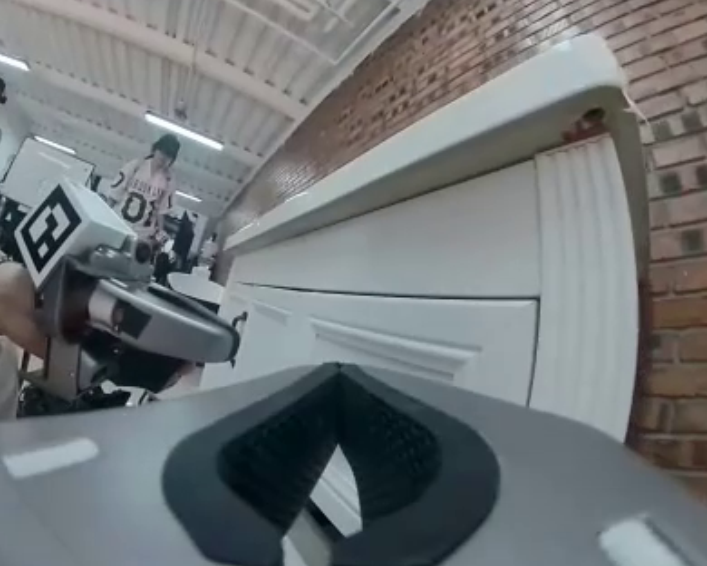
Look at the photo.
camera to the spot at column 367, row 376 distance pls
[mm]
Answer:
101 millimeters.
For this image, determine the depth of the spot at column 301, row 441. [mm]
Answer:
89 millimeters.
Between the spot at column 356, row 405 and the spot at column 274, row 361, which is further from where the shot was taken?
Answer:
The spot at column 274, row 361.
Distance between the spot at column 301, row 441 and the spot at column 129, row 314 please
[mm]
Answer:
151 millimeters.
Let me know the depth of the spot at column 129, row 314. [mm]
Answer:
155 millimeters.
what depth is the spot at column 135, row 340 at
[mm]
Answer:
156 millimeters.
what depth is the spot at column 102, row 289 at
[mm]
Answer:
151 millimeters.
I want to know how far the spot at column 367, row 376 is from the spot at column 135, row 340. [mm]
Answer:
161 millimeters.
